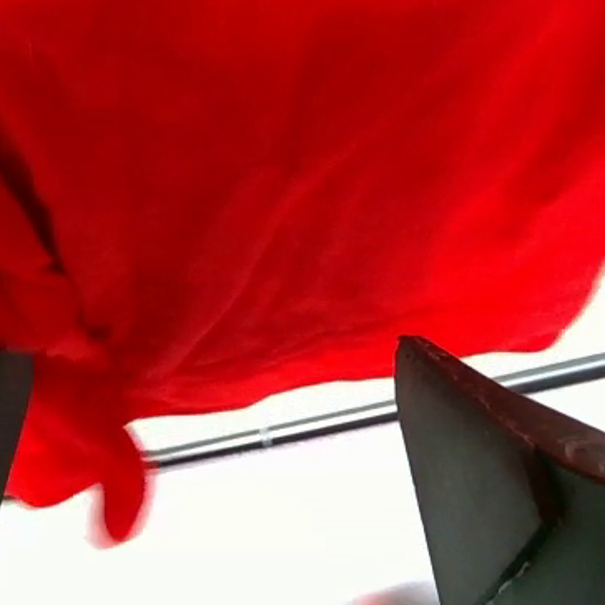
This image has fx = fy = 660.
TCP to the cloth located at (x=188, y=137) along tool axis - 0.6 in.
